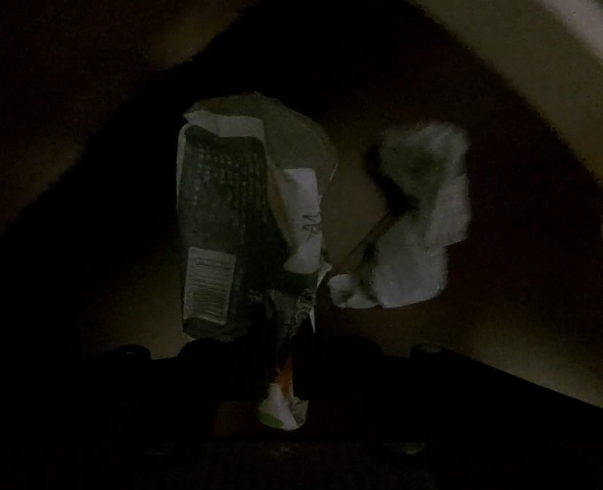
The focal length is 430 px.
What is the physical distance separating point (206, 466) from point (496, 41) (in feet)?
0.930

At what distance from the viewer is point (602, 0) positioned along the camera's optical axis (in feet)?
0.568

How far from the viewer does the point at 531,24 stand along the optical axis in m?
0.203

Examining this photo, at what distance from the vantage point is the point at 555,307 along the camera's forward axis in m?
0.275

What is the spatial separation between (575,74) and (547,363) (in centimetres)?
20.1

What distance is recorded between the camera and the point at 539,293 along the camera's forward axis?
27.5cm

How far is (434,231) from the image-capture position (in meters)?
0.232

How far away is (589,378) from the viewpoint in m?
0.274

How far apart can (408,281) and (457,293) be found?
0.054 meters

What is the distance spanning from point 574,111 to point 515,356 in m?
0.172

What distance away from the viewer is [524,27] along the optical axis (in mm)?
208

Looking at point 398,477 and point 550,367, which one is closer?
point 398,477

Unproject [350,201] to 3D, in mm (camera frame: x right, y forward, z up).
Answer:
(29, 254, 26)

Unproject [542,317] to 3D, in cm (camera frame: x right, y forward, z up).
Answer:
(17.6, 27.3, -5.5)

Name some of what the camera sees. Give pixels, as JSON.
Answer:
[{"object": "crumpled printed wrapper", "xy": [226, 223]}, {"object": "crumpled white tissue", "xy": [415, 223]}]

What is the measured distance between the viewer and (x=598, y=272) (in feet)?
0.930

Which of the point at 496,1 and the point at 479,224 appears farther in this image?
the point at 479,224

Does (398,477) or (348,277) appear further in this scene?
(348,277)
